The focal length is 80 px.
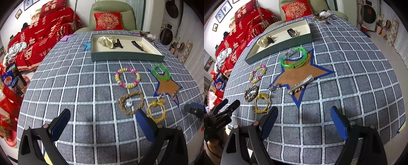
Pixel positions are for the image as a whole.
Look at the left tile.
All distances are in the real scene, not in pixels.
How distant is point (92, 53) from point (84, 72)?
0.063 meters

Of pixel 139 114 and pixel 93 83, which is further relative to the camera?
pixel 93 83

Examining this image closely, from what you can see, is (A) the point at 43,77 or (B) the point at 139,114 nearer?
(B) the point at 139,114

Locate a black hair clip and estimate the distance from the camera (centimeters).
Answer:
(137, 45), 30.6 centimeters

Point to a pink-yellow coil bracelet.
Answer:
(127, 77)

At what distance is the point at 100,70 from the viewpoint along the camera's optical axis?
21.6 cm

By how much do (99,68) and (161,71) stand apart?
0.219 metres

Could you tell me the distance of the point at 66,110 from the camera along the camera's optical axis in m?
0.097

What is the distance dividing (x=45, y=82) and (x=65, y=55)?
0.473 feet

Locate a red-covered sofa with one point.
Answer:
(42, 36)

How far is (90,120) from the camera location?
0.456ft

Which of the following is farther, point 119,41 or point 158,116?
point 119,41

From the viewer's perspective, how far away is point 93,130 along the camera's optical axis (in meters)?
0.127

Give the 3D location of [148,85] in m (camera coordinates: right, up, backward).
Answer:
(0.121, 0.004, -0.184)

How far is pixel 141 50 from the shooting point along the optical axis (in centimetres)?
29.6

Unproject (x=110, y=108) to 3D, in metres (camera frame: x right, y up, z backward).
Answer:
(0.015, -0.044, -0.153)

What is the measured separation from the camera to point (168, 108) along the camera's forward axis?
14.1 cm

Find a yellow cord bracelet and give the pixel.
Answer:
(156,110)

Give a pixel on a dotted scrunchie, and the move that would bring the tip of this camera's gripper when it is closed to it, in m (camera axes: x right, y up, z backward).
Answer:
(106, 42), offset (0.015, 0.217, -0.151)

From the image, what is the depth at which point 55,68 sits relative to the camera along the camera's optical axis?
9.20 inches

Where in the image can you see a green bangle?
(160, 71)

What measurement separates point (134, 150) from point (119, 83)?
151 millimetres

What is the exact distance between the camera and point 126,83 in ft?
0.617
